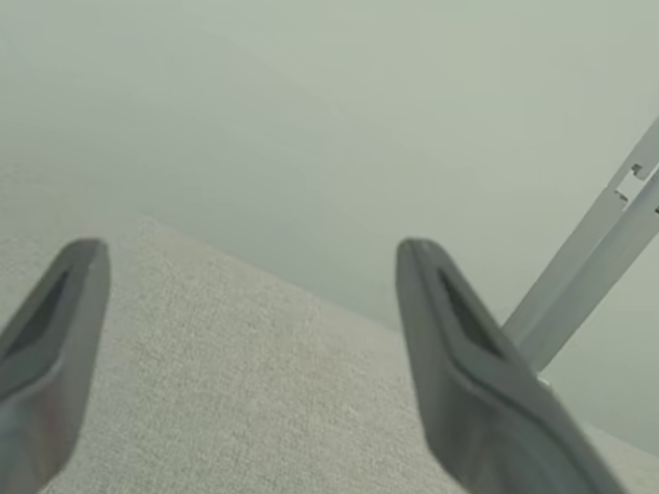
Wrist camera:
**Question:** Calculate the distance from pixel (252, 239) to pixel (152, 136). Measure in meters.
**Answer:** 0.16 meters

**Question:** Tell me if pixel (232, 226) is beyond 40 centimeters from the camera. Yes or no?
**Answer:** Yes

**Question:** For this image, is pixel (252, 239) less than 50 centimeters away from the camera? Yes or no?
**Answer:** No

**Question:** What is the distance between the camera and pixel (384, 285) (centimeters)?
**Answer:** 84 centimeters

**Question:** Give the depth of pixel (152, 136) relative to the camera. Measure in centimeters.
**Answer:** 77 centimeters

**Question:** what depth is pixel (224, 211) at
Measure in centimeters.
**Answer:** 81 centimeters

